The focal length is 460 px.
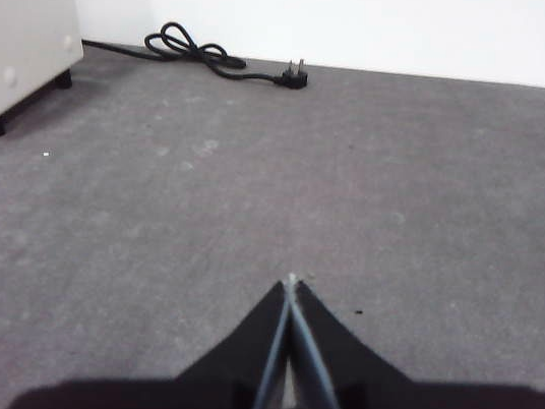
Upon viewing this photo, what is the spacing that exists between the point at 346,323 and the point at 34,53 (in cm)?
42.0

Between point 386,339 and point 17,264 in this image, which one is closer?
point 386,339

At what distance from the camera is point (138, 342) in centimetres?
27.0

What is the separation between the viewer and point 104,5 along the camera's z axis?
0.716m

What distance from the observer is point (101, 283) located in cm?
30.7

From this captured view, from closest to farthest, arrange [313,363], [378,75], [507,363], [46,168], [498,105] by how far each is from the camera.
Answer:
[313,363]
[507,363]
[46,168]
[498,105]
[378,75]

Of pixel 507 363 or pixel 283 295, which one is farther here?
pixel 507 363

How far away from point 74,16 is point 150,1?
0.576 feet

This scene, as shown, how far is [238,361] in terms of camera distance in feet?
0.277

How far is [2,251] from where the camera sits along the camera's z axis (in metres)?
0.327

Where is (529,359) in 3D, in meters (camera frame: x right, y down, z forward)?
(0.156, 0.094, 0.274)

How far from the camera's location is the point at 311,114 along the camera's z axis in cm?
56.6

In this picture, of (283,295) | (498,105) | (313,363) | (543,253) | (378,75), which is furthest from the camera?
(378,75)

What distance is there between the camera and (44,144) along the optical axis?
1.495 feet

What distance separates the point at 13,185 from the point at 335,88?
1.404ft

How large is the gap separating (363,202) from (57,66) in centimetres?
38.1

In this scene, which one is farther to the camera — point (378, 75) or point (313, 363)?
point (378, 75)

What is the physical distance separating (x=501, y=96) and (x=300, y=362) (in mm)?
685

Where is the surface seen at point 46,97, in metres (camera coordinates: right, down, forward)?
(-0.264, -0.126, 0.551)

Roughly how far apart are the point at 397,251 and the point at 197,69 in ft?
1.465

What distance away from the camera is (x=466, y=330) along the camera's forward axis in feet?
0.955

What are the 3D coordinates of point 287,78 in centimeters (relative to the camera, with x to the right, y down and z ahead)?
(2.1, -17.6, 63.9)

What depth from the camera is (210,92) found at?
0.605m
